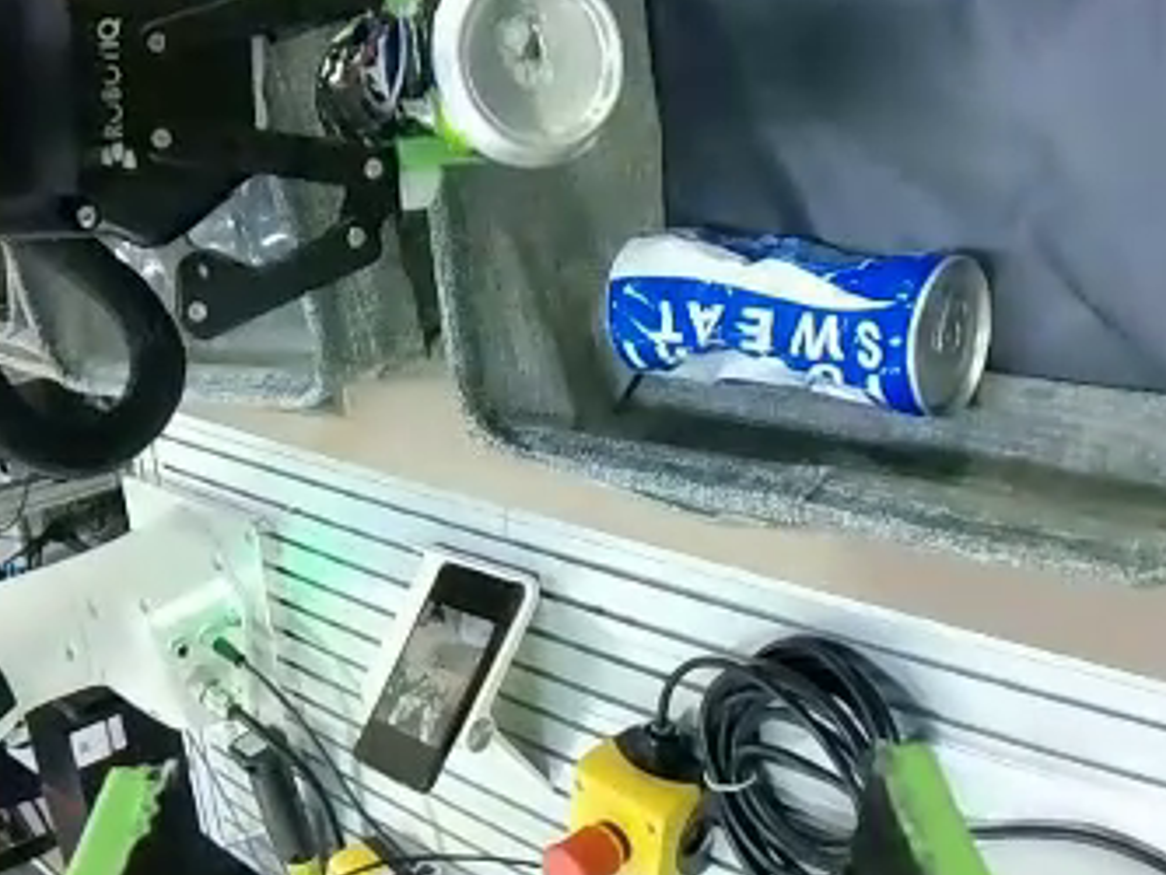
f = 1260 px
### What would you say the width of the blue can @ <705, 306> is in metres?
0.046

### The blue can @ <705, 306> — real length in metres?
0.133

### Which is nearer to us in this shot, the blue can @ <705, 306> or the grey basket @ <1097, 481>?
grey basket

